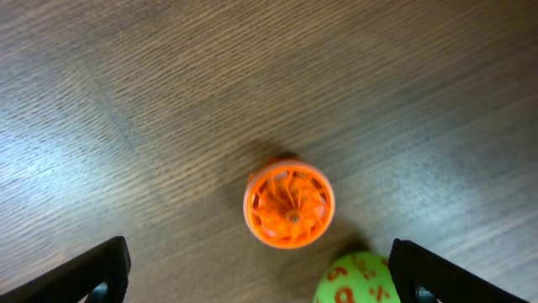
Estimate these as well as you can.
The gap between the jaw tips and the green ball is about 7.8 cm.
